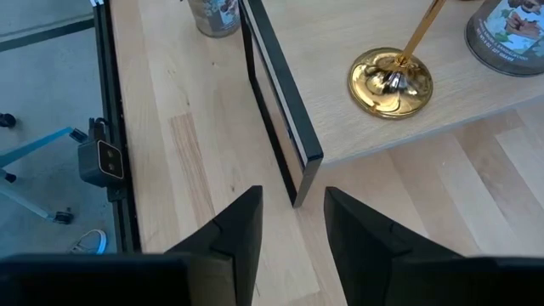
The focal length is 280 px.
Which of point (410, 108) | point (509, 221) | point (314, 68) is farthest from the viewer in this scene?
point (509, 221)

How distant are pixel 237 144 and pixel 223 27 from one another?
0.620ft

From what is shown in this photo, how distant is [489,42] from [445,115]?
0.058 meters

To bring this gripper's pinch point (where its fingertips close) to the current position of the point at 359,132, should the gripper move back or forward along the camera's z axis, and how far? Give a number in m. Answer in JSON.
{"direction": "forward", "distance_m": 0.103}

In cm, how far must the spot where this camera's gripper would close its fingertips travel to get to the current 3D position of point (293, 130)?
8.7

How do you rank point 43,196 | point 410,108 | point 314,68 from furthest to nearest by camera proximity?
point 43,196 → point 314,68 → point 410,108

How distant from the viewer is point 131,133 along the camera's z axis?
389 millimetres

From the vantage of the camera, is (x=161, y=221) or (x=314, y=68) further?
(x=161, y=221)

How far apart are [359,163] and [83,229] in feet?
4.091

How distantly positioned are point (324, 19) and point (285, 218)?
220mm

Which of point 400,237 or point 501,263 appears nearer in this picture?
point 501,263

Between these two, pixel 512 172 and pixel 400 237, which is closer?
pixel 400 237

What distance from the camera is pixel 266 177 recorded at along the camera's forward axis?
35.5 centimetres

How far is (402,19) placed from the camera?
0.252 metres

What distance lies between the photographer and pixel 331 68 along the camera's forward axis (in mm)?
237

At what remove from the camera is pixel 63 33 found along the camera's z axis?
1537mm

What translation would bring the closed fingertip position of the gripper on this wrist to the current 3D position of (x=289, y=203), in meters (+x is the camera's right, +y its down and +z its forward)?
(0.011, 0.045, 0.232)

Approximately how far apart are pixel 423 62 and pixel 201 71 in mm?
306

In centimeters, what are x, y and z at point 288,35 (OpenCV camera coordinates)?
(1.6, -10.7, 25.3)

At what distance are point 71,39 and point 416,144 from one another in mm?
1849

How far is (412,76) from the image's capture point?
0.212 m

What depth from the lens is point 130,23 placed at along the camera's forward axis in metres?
0.467

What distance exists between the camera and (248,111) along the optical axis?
39.1 cm

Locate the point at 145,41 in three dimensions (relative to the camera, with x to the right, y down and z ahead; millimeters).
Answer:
(-206, -182, 450)

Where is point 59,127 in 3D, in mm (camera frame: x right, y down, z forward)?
(-1024, -117, 1325)

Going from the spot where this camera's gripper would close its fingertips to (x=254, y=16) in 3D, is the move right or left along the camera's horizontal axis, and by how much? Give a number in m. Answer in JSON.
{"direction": "left", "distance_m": 0.024}

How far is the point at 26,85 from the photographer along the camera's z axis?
4.673 feet
